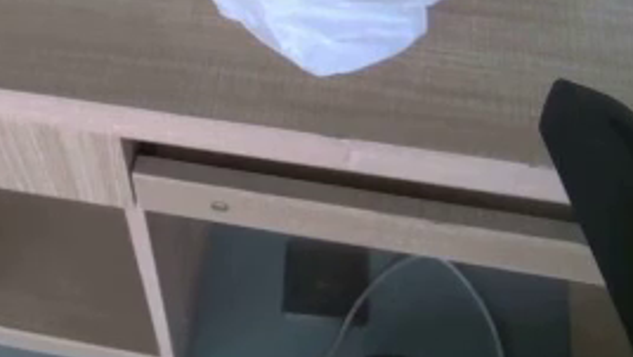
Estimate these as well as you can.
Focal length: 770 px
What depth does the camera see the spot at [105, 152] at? Estimated at 417 mm.
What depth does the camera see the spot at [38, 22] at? Estimated at 367 mm.
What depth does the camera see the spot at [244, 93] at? Estimated at 357 mm.
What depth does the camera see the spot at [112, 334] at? Estimated at 853 mm.
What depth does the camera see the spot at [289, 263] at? Estimated at 1020 mm.
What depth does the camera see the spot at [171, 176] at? Estimated at 439 mm.
